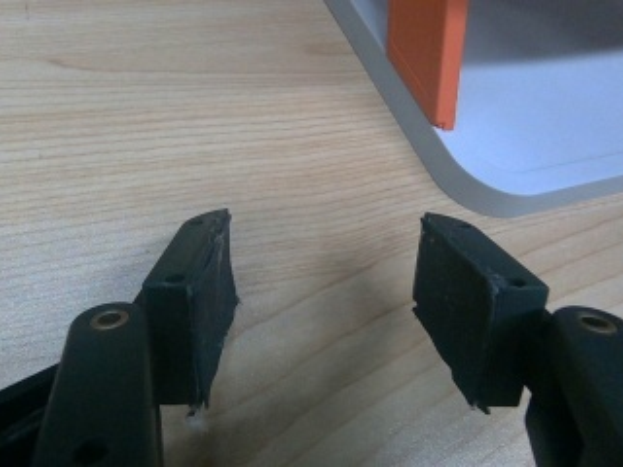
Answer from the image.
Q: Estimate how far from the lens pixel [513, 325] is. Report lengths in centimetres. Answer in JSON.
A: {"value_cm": 7.0}
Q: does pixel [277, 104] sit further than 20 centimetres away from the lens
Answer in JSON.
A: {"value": false}
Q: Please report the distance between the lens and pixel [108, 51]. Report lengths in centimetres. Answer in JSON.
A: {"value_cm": 14.0}
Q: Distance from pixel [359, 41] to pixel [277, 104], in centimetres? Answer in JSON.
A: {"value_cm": 4.7}
